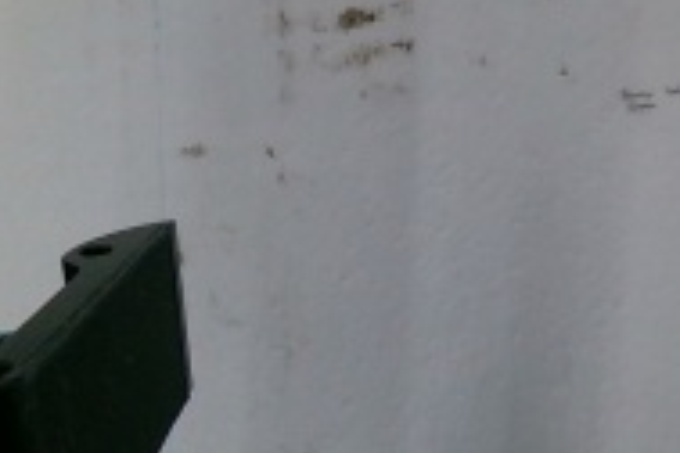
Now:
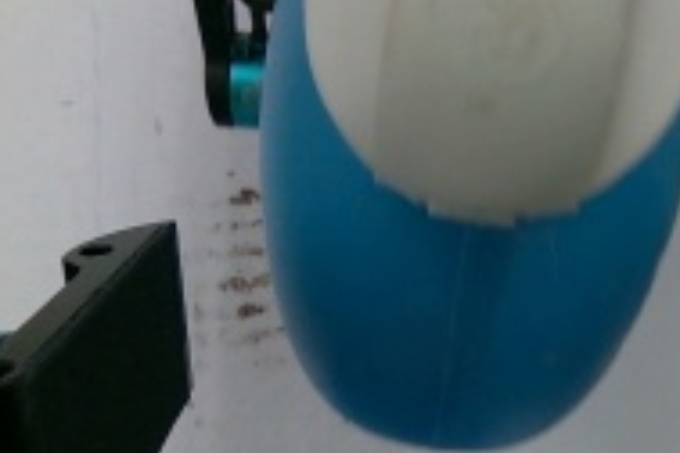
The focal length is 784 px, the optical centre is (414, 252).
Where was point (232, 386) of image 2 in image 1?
[328, 127]
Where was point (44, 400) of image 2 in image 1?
on the gripper
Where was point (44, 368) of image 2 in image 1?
on the gripper
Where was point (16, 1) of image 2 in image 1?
out of view
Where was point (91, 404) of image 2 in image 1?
on the gripper
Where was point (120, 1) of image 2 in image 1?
out of view
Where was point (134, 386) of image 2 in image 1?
on the gripper
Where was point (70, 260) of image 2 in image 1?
on the gripper
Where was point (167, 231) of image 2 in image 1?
on the gripper
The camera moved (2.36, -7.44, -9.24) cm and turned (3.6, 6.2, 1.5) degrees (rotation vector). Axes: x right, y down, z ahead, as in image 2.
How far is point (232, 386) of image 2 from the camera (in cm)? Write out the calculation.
In image 1: (328, 127)
Lens distortion: small
Without the rotation = (328, 127) rotated by (-3.6, -6.2, -1.5) degrees = (239, 179)
Shift in y = 179 - 386 = -207 px
Pixels from centre = 179 - 252 = -73 px
Depth = (focal length * move down - pixels from centre * move ahead) / shift = (784 * (-7.44) - (-73) * (-9.24)) / (-207) = (-5832.96 - 674.52) / (-207) = -6507.48 / (-207) = 31.4 cm
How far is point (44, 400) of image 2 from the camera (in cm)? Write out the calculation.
In image 1: it moves with the camera, so can't triangulate
Depth by eye: about 7.1 cm
